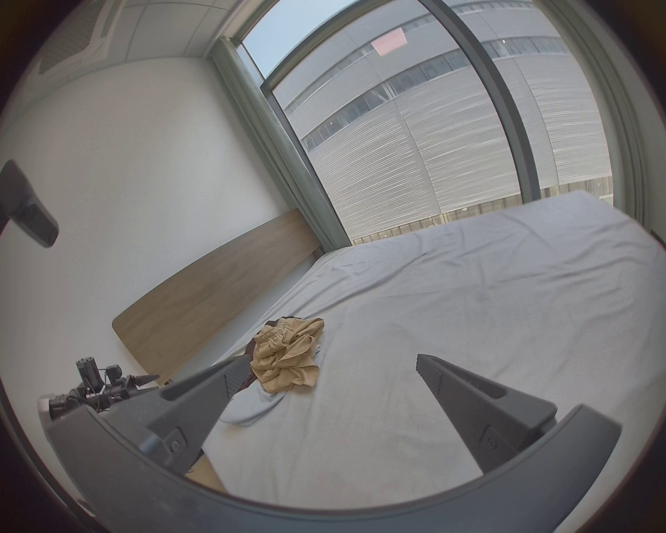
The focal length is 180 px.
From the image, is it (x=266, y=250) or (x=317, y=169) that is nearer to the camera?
(x=266, y=250)

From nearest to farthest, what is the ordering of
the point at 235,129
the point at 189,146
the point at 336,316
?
the point at 336,316, the point at 189,146, the point at 235,129

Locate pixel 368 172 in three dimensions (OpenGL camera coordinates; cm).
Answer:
(26.8, 67.5, -118.7)

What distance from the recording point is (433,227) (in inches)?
38.88

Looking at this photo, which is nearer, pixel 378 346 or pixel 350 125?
pixel 378 346

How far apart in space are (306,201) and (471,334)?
1.349 m

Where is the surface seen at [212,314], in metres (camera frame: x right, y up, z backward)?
(-0.656, -0.259, -0.860)

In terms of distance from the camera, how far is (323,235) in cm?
151.0

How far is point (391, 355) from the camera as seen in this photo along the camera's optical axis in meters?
0.417

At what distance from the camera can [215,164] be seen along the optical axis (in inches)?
41.80

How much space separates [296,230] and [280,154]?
62.4 centimetres

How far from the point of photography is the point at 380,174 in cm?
115.4

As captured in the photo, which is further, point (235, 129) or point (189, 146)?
point (235, 129)

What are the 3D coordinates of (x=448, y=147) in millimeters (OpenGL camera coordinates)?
(720, 732, -856)

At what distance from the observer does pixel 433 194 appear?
1039 millimetres

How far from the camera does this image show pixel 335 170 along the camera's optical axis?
1.295 metres

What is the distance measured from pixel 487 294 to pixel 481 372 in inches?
9.39

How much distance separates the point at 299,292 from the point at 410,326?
740 millimetres

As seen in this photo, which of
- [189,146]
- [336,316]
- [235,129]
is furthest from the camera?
[235,129]

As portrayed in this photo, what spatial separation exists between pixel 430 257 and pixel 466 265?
0.184m

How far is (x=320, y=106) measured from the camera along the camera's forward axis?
108.2 centimetres

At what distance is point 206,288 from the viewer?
2.864 feet

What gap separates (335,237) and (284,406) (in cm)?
123.7
